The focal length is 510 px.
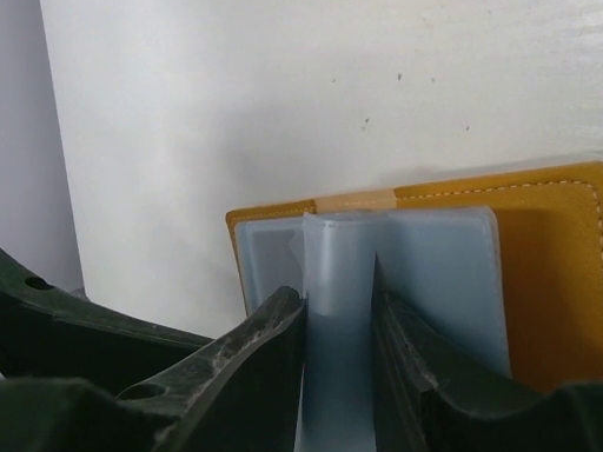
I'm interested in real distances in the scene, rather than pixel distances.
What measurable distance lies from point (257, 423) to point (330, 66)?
0.374ft

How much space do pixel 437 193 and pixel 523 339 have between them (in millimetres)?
41

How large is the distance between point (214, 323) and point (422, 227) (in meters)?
0.177

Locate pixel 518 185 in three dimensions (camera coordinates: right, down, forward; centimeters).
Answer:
(4.6, -0.9, 10.5)

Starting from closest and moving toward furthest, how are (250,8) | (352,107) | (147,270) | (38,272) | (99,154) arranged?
1. (352,107)
2. (250,8)
3. (147,270)
4. (99,154)
5. (38,272)

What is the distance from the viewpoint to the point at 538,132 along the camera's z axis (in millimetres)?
104

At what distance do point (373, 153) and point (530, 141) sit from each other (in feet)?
0.166

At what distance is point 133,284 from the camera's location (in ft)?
1.298

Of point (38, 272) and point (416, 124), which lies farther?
point (38, 272)

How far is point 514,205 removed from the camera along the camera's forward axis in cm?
10.6

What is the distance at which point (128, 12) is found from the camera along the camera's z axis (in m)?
0.300

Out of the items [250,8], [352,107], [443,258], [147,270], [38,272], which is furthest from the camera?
[38,272]

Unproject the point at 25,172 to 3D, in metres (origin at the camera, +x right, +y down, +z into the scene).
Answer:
(-0.283, -0.055, 0.549)

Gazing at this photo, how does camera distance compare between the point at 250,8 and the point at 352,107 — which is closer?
the point at 352,107

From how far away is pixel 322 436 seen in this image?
128mm

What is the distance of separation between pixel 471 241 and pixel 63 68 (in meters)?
0.458

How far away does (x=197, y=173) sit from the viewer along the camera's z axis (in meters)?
0.258

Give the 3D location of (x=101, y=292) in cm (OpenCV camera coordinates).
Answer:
(-19.0, 6.4, 50.2)

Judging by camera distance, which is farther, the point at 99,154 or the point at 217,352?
the point at 99,154

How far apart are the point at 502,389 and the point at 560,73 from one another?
0.064m

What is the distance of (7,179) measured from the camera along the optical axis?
0.542 metres

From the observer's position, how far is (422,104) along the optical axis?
0.130 meters

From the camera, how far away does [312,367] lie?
128 millimetres
